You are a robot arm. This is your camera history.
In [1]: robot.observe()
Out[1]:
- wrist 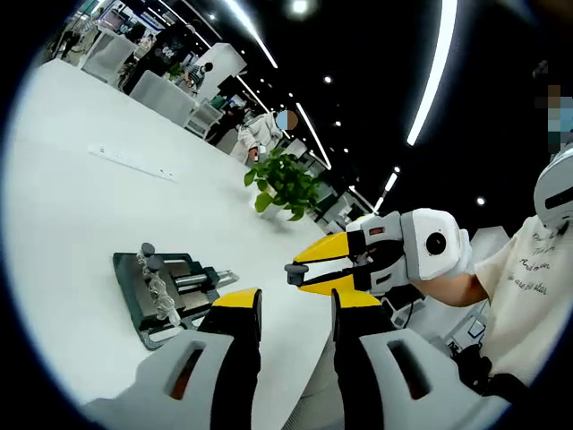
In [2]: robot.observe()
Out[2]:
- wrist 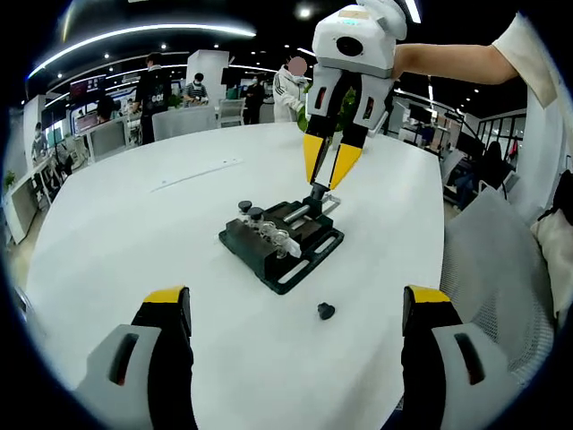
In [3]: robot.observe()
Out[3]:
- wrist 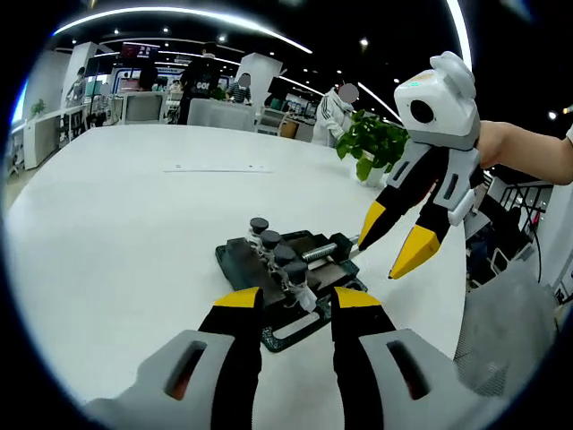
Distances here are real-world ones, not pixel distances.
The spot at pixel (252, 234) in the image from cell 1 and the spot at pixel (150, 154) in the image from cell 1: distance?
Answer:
16.7 inches.
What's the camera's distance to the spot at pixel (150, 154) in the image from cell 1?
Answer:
16.9 inches.
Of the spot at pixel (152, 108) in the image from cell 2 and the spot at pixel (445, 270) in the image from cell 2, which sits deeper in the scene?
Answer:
The spot at pixel (152, 108) in the image from cell 2.
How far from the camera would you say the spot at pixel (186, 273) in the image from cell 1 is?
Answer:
9.3 inches.
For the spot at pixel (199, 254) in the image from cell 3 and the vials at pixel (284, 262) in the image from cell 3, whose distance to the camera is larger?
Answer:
The spot at pixel (199, 254) in the image from cell 3.
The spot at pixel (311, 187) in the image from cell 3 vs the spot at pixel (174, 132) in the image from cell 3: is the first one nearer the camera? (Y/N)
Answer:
Y.
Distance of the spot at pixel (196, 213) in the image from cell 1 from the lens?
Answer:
17.1 inches.
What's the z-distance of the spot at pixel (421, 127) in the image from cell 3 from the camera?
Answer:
5.3 inches.
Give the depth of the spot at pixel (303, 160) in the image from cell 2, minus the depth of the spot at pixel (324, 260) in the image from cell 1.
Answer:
18.4 inches.
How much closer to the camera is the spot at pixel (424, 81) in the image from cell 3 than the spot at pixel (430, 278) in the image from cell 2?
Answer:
5.2 inches.
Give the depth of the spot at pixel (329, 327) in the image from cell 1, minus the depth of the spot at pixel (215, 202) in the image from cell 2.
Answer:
4.4 inches.
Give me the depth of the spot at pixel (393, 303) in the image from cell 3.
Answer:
8.4 inches.
